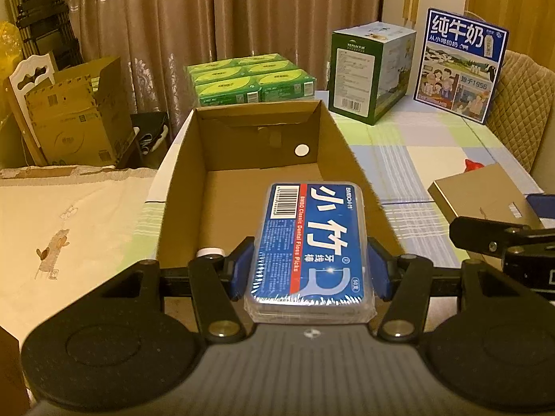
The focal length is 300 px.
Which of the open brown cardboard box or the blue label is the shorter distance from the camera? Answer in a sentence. The blue label is closest.
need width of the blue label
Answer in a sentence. My estimate is 4.6 cm.
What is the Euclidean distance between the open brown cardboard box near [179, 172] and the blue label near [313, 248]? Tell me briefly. Somewhere around 26.2 cm.
